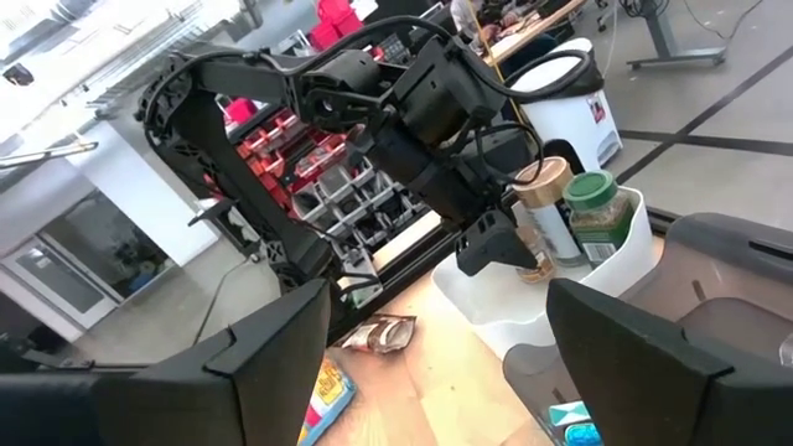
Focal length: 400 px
Is 'go left' good advice for getting the gripper to the green-lidded jar at pixel <600, 217>, judging by the camera view?
No.
Which sideways direction, left or right, would not bring the gripper nearer to the tan-lidded jar at pixel <543, 213> as the camera sees it?
Left.
Bucketing x into two bins where bin 0 is the right half, which does the tan-lidded jar at pixel <543, 213> fall in, column 1 or column 0?
Column 0.
Swiping the green-lidded jar at pixel <600, 217> away from the gripper: left or right, from the camera's view?
Right.
